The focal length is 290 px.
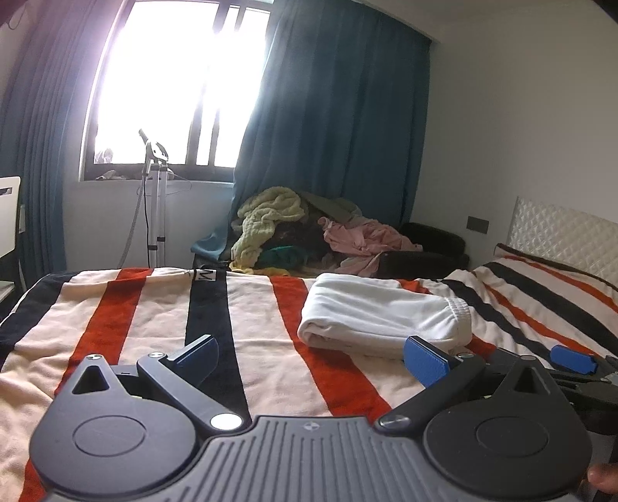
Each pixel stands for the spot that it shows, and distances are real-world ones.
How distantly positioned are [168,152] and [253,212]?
2.650 feet

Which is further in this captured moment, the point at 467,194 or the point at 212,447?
the point at 467,194

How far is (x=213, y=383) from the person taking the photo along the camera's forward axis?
0.393 m

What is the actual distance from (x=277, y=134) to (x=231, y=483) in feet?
6.073

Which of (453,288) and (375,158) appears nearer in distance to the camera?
(453,288)

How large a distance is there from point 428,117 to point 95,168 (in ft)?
8.307

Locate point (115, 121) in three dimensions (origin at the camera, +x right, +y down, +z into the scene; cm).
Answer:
(-136.1, -101.7, 140.4)

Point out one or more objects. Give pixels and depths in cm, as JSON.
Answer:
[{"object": "metal stand", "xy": [157, 200], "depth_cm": 147.7}, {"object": "striped bed", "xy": [155, 321], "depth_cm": 50.9}, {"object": "folded white garment", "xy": [378, 316], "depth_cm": 58.5}]

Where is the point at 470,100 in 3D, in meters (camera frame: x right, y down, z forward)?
(1.131, -1.233, 1.599)

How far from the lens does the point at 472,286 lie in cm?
93.4

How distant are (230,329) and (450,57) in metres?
2.523

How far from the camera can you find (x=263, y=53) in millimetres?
1489

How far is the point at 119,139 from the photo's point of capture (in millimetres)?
1463

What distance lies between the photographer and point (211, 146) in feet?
5.643

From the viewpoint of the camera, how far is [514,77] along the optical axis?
1234 mm

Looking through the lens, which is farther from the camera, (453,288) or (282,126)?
(282,126)

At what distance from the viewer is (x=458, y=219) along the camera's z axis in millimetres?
1818

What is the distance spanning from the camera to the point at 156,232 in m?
1.513
